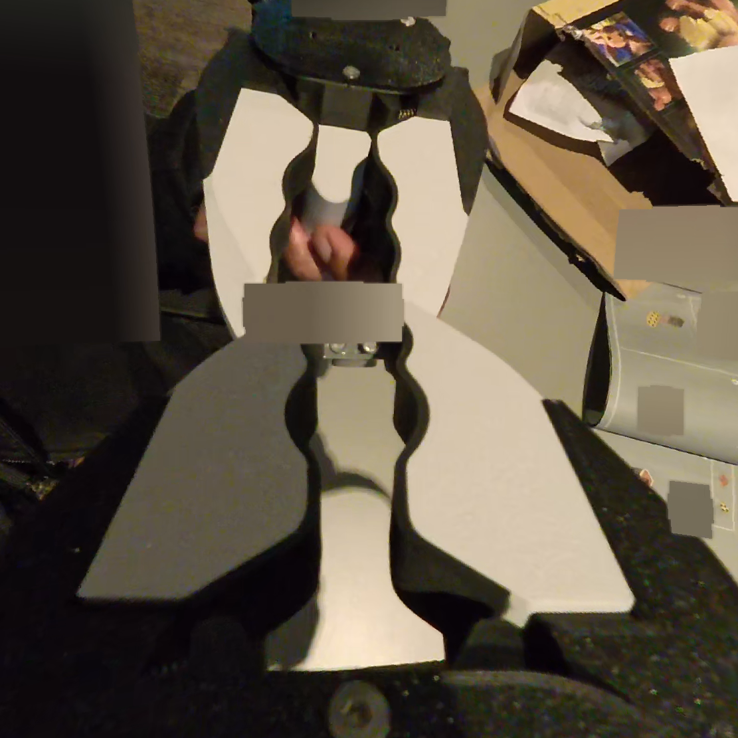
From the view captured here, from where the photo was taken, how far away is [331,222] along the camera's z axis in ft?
0.702

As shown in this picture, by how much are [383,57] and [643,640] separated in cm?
19.1

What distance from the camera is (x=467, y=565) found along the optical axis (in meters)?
0.069

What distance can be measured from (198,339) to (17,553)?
0.403 m

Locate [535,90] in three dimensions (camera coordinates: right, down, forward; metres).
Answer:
(0.156, -0.265, 0.497)

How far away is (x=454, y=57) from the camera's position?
545mm

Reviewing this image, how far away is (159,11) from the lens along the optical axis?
1524mm

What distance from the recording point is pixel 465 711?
5.2 cm

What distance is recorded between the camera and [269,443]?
0.085 meters

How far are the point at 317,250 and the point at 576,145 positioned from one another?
0.415 m

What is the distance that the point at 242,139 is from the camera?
16.3cm

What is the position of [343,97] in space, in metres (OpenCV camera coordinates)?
(-0.010, -0.096, 0.183)

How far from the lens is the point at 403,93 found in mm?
183

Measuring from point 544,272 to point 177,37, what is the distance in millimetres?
1534

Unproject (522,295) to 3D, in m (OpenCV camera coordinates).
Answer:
(0.132, -0.066, 0.466)

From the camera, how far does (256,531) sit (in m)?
0.072

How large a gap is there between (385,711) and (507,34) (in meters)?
0.664
